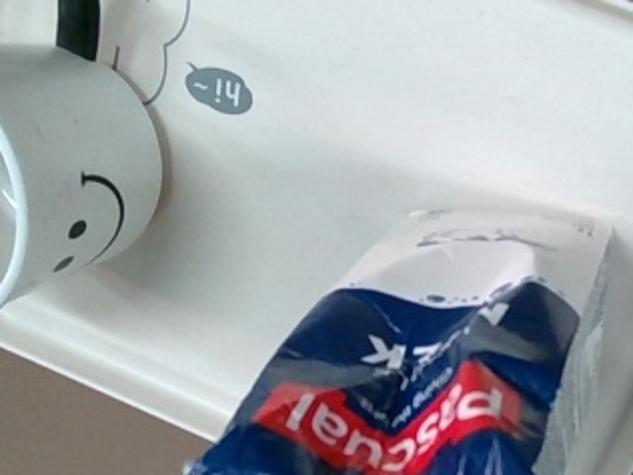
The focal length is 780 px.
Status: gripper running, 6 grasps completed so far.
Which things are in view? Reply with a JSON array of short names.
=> ["white tray", "white smiley-face mug", "blue and white Pascual packet"]
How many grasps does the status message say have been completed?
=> The status message says 6 grasps have been completed.
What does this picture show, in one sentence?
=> It shows a white tray holding a smiley-face mug and a blue and white Pascual packet.
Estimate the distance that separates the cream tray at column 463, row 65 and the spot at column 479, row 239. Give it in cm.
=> Roughly 9.0 centimetres in a straight line.
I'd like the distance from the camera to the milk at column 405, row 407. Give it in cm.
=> Around 13.3 centimetres.
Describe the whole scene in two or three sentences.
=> A white mug with a smiley face and a blue and white plastic packet with a red Pascual label sit on a white tray. The tray is printed with a grey speech bubble reading "hi~", which appears upside down. A plain brownish surface shows beyond the tray's edge at the lower left.
